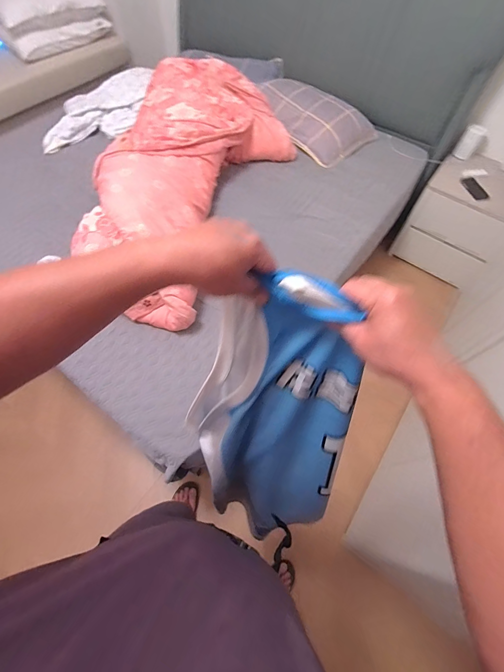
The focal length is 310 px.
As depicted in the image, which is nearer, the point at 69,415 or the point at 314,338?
the point at 314,338

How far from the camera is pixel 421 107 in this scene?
1.711m

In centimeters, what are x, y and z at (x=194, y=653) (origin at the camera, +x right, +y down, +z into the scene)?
(-4.2, 23.5, 22.6)

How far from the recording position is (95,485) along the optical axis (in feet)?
4.410

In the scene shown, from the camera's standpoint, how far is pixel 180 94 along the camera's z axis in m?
1.433

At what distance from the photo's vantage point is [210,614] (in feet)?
0.845

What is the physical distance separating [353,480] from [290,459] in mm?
1031

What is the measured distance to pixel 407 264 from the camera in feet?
6.649

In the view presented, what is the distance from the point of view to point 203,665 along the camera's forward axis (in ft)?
0.728

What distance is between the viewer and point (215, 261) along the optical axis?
0.971ft

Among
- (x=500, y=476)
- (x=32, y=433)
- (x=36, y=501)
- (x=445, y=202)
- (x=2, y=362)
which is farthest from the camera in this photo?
(x=445, y=202)

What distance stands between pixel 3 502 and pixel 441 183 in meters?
2.577

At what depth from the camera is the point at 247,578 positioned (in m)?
0.313

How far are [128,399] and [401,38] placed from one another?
2216mm

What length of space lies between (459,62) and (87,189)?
2.005 m

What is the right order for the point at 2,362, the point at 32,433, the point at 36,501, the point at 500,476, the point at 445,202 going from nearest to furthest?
1. the point at 500,476
2. the point at 2,362
3. the point at 36,501
4. the point at 32,433
5. the point at 445,202

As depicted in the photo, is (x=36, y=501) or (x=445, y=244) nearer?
(x=36, y=501)

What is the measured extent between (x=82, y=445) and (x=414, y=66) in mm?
2594

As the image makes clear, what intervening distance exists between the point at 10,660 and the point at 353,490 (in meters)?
1.416

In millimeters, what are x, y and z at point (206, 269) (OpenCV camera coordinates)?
(-44, -64, 297)

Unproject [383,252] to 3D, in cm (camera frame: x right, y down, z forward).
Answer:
(91.4, -57.7, 212.3)

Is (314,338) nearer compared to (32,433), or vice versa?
(314,338)

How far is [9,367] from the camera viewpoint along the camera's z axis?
0.260 metres
